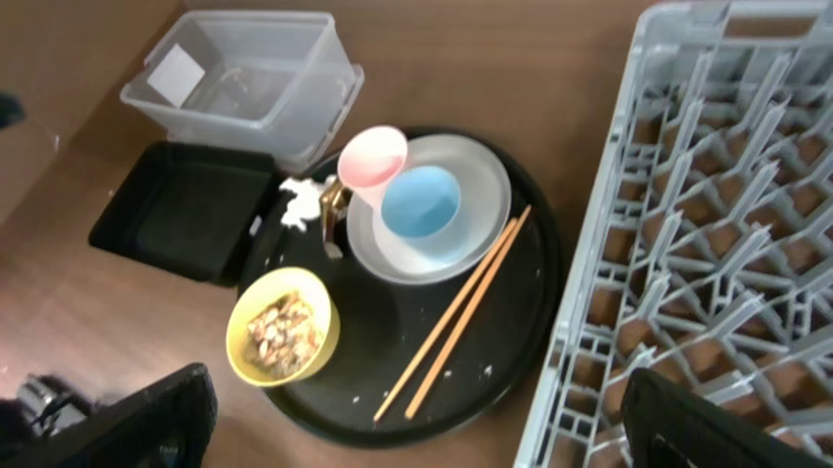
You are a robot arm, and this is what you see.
[request] Suppose the yellow bowl near (288,280) gets flicked horizontally so it leaves the picture as soon as possible. Does it go left or right? Format: JSON
[reply] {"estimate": "left"}
[request] Suppose the yellow bowl near (288,280) gets bumped rightward in the photo. Does that move it toward the centre? Format: JSON
[reply] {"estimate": "yes"}
